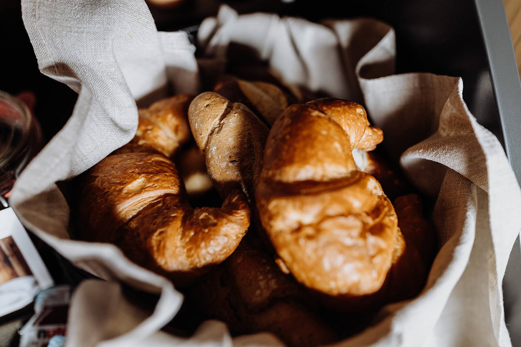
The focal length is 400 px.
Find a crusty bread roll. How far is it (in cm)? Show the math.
Position in the image: (327, 201)
Endpoints: (302, 104), (347, 307)
Size in pixels = √((347 − 302)² + (307 − 104)²) = 208 px
Physical size ≈ 11.8 cm
Depth = focal length × physical size / size in pixels = 400 × 11.8 / 208 = 22.7 cm
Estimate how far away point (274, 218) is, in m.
0.222
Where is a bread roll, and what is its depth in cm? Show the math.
Position in the image: (229, 141)
Endpoints: (208, 91), (252, 197)
Size in pixels = √((252 − 208)² + (197 − 91)²) = 115 px
Physical size ≈ 8.5 cm
Depth = focal length × physical size / size in pixels = 400 × 8.5 / 115 = 29.6 cm
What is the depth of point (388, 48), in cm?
35.3
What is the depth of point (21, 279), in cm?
34.4
